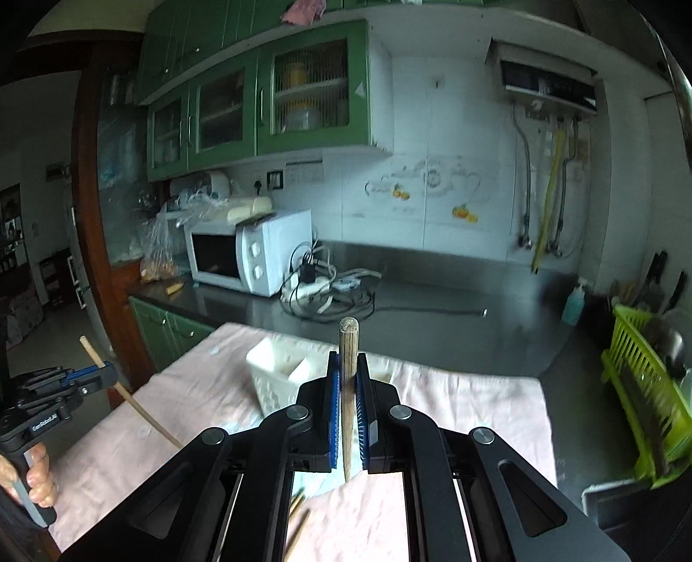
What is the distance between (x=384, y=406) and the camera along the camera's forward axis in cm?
8.1

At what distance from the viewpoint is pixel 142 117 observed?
905 millimetres

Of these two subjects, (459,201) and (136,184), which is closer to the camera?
(459,201)

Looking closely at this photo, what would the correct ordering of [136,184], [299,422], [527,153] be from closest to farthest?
[299,422]
[527,153]
[136,184]

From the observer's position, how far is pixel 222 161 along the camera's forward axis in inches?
32.07

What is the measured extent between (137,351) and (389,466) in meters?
1.53

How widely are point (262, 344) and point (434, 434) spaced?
0.35 metres

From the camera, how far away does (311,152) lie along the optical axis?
83.7 centimetres

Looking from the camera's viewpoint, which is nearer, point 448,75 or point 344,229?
point 448,75

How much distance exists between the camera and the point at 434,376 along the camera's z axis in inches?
19.58

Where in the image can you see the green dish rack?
[647,406]

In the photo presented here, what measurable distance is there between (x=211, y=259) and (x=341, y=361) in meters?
0.98

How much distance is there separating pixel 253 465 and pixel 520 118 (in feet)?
3.60

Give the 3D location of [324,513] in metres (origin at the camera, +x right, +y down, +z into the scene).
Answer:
(-0.027, 0.298, 0.251)

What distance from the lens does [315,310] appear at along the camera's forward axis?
814 millimetres

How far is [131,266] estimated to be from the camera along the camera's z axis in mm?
1026

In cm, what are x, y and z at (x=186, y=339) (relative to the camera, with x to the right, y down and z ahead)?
(-59.4, 21.1, 86.8)

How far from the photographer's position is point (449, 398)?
444 millimetres
